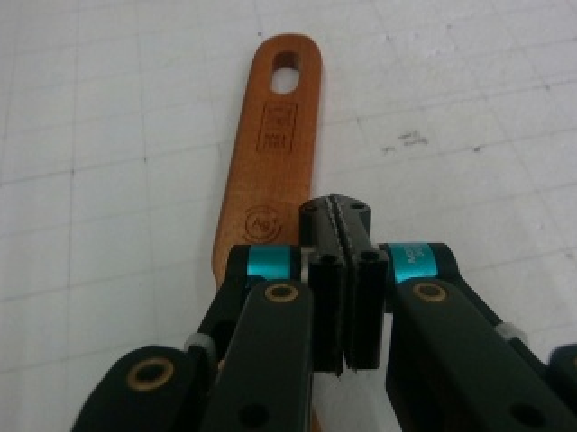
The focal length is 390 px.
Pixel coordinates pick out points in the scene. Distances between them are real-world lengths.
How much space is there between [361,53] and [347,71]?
1.1 cm

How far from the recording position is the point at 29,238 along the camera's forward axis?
0.117 meters

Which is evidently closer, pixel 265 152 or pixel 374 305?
pixel 374 305

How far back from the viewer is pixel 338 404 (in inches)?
3.75

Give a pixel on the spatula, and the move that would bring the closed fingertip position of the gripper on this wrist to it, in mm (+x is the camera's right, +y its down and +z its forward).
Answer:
(278, 135), offset (-12, -31, 8)

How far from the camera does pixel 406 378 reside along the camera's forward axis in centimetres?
6.5

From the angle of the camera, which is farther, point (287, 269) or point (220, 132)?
point (220, 132)

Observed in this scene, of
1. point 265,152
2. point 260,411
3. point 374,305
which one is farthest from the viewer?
point 265,152

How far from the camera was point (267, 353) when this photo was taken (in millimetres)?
54

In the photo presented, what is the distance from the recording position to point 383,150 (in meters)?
0.127

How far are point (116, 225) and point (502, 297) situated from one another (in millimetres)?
112

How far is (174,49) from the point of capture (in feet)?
0.490

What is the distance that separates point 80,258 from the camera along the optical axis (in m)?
0.114

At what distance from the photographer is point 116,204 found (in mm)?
121

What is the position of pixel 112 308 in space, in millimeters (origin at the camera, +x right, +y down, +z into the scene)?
(-48, 25, 107)

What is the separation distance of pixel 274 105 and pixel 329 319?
7.7 centimetres

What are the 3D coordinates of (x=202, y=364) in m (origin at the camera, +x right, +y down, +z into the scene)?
(-0.013, 0.023, 0.061)

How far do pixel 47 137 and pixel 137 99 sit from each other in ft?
0.107
